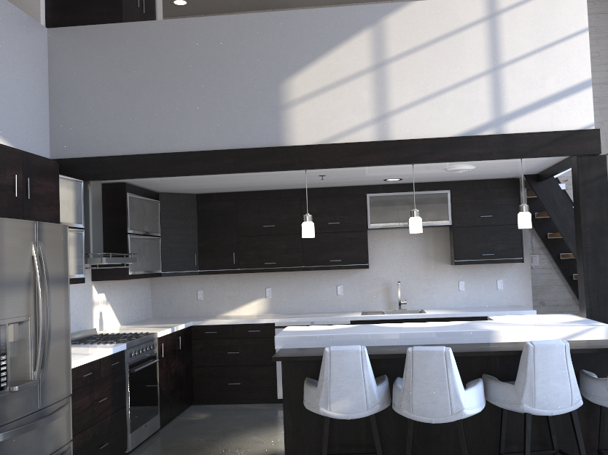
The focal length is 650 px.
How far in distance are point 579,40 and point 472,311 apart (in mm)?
2916

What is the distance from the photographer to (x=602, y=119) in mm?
7515

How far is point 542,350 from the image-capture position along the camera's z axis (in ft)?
12.4

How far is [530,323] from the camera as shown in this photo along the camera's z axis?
15.1 feet

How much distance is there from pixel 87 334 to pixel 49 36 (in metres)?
2.55

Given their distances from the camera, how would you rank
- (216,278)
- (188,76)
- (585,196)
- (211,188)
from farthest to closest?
(216,278) → (211,188) → (188,76) → (585,196)

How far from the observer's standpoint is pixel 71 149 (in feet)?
17.6

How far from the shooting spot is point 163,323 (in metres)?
6.75

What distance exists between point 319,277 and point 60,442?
3884 millimetres

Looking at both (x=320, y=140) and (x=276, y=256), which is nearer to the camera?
(x=320, y=140)

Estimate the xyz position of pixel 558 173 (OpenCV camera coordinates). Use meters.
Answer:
(2.39, -0.50, 6.00)

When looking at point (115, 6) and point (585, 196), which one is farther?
point (115, 6)

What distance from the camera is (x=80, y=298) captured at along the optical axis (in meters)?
5.84

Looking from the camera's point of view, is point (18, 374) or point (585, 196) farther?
point (585, 196)

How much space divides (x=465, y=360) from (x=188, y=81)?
3058 millimetres

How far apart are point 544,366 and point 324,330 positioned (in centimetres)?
161

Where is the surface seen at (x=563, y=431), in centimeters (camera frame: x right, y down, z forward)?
(174, 136, 427)

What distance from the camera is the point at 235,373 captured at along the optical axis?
6793 millimetres

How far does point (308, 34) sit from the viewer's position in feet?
17.0

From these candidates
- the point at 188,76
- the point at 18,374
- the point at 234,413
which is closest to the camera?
the point at 18,374

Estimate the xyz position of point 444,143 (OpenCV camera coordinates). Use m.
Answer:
(1.09, -0.66, 4.99)

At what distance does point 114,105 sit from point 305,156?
5.39 ft

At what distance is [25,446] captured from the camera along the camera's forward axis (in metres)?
3.59
